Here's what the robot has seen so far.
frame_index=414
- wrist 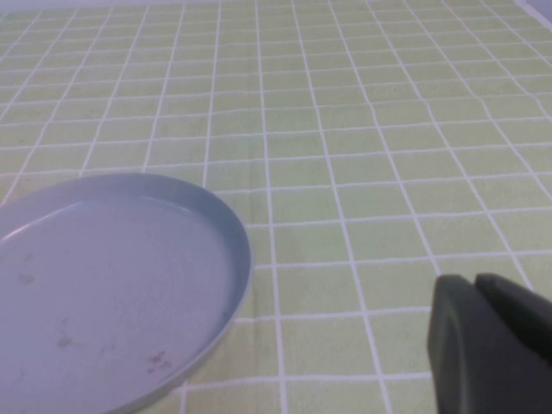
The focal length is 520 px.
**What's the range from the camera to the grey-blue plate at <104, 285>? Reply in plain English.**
Its depth is about 0.317 m.

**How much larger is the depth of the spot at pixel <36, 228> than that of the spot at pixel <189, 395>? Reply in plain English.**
The spot at pixel <36, 228> is 0.096 m farther back.

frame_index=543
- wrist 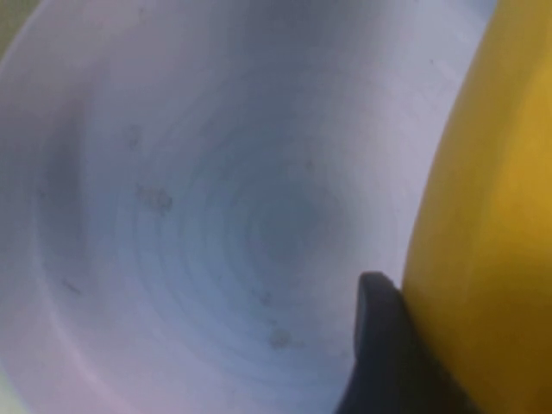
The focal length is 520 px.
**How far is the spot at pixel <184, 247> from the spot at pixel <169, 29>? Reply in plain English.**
About 0.069 m, straight-line.

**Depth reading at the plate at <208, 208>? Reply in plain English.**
Estimated at 0.175 m.

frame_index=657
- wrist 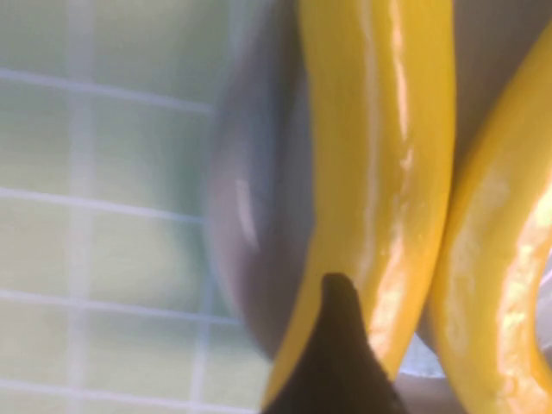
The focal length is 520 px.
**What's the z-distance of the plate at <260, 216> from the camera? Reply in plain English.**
Maybe 0.189 m.

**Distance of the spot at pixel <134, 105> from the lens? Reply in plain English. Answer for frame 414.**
Approximately 0.499 m.

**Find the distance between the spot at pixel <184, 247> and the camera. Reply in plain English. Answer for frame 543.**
About 0.176 m.

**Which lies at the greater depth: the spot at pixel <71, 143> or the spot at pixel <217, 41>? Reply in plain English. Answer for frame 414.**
The farther one is the spot at pixel <217, 41>.

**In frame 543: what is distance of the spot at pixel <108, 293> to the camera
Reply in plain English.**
I'd estimate 0.176 m.

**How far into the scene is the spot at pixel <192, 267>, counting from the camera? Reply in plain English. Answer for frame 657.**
About 0.199 m.

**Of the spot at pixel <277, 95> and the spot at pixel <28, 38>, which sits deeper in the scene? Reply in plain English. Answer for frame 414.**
The spot at pixel <28, 38> is the farther one.

